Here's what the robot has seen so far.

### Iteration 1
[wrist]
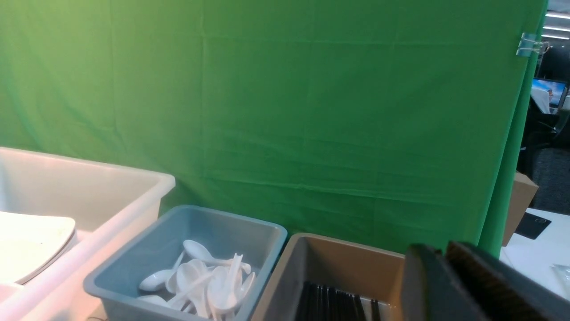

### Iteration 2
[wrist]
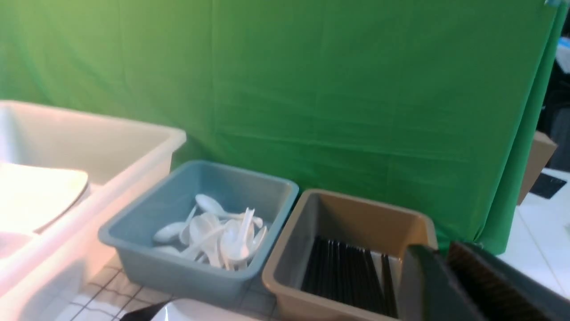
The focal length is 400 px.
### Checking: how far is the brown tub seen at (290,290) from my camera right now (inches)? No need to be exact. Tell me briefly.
Approximately 20 inches.

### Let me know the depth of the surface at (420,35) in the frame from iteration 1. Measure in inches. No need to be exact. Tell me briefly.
Approximately 25 inches.

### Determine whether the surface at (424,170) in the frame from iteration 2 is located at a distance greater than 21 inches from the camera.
yep

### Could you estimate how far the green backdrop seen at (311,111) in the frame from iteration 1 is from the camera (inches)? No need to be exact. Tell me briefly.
Close to 28 inches.

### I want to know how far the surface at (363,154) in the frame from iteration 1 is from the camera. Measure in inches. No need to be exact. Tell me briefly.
28 inches from the camera.

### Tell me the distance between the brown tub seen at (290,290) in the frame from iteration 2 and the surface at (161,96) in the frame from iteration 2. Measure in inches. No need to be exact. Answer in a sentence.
The distance is about 19 inches.

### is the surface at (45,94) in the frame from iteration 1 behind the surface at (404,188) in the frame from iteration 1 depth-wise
yep

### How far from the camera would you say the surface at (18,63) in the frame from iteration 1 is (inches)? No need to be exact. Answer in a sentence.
The depth is 34 inches.

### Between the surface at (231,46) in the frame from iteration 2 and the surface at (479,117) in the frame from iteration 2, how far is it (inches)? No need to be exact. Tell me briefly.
Around 17 inches, point to point.

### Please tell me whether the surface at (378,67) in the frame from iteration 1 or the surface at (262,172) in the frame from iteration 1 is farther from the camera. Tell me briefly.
Farther: the surface at (262,172) in the frame from iteration 1

